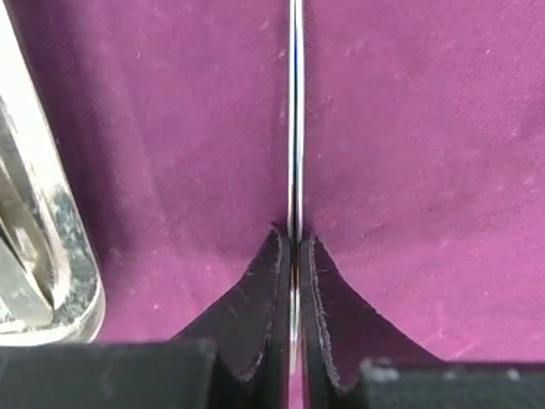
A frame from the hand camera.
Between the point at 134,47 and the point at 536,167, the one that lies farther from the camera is the point at 536,167.
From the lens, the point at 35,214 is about 13.4 cm away.
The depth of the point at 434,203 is 14.2 cm.
